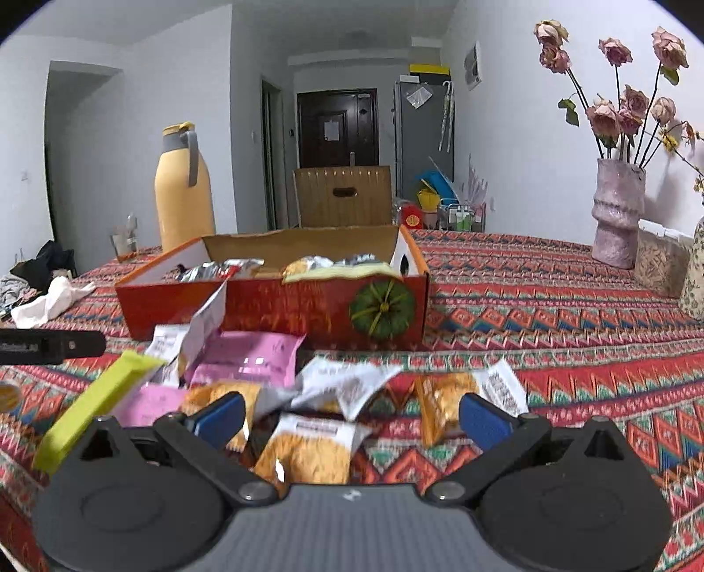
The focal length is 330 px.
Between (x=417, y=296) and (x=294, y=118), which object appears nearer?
(x=417, y=296)

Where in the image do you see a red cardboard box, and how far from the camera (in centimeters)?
(282, 308), 28.8 centimeters

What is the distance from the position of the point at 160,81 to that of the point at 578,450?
3.611 meters

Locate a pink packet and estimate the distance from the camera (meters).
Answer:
[251, 359], 0.249 meters

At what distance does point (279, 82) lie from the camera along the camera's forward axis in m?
3.328

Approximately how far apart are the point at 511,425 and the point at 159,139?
346.0 cm

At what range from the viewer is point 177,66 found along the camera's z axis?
6.696 feet

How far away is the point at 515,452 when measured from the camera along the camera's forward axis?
6.7 centimetres

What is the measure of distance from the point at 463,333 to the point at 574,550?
0.970 ft

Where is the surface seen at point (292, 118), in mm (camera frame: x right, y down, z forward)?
(-874, -2868, 4025)

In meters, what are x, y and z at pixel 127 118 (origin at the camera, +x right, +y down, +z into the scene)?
(-2.284, -2.024, 2.247)

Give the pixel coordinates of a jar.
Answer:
(658, 262)

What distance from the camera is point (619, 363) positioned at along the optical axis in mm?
246

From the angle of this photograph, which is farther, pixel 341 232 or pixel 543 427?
pixel 341 232

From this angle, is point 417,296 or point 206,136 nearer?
point 417,296

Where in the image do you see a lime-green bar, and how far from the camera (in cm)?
[95,405], 18.2 cm

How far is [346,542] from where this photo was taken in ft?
0.143

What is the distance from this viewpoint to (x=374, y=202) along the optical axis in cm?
125.6

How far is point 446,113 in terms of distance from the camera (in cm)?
255.6

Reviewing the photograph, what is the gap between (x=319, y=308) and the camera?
0.286 m

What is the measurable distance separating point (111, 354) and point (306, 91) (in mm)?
4980
